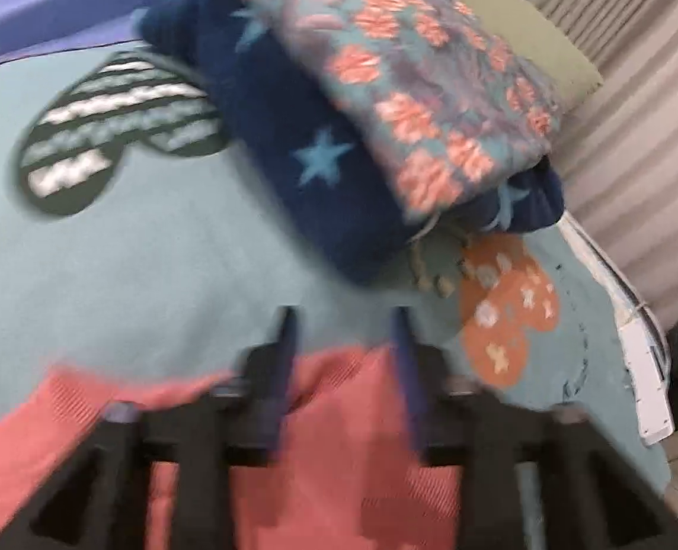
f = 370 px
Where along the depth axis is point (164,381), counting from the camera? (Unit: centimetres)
13.3 centimetres
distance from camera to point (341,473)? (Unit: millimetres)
125 millimetres
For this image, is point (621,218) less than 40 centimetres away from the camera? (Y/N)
N
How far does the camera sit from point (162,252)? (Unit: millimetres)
154 millimetres
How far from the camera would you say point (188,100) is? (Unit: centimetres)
19.6 centimetres
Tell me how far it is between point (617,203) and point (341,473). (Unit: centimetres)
121.5 centimetres
